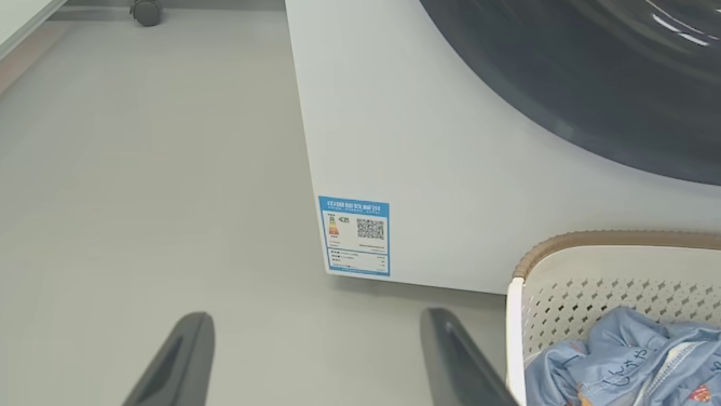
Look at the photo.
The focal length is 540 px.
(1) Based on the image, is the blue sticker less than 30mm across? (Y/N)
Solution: N
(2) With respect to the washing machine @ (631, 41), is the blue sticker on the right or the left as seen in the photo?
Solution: left
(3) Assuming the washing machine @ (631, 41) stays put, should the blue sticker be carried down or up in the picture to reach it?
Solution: up
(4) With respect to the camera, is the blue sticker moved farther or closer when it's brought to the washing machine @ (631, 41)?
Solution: closer
